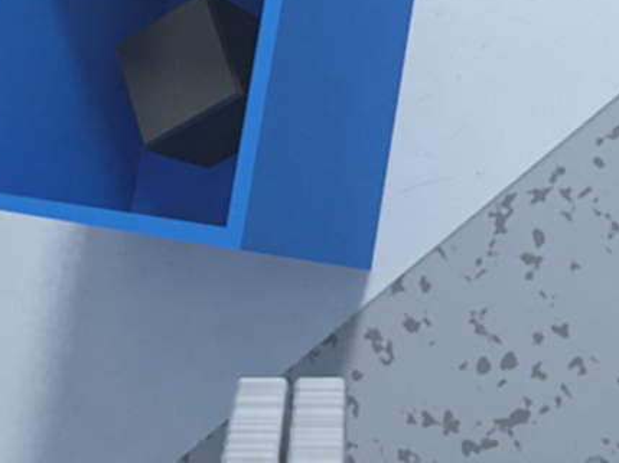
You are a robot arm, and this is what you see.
Question: In the wrist image, what vertical offset does the block have from the end effector's pointing axis? Roughly is fine. Say it as you would aloud.
Answer: up: one centimetre

Question: Tell the distance of the fingers tips to the bin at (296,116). Roughly is fine. Say it as you would aloud.
Answer: twelve centimetres

Question: Distance between end-effector fingertips and the surface at (150,320)? Roughly is fine. Say it as you would aloud.
Answer: twenty centimetres

Question: Must the jaws be moved left so they line up with the surface at (455,443)? (yes/no)
Answer: no

Question: In 3D, how far are the fingertips from the surface at (114,206)? Roughly is fine. Say it as you would aloud.
Answer: twenty-one centimetres

Question: How far ahead of your fingertips is the block, counting only the way the gripper faces? Roughly is fine. Say it as you would aloud.
Answer: sixteen centimetres

Question: how far do I still have to push forward to be even with the surface at (455,443)
Roughly is fine. Say it as you would aloud.
Answer: eleven centimetres

